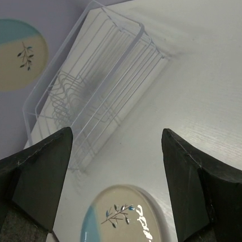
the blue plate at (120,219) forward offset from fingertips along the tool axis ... 23mm
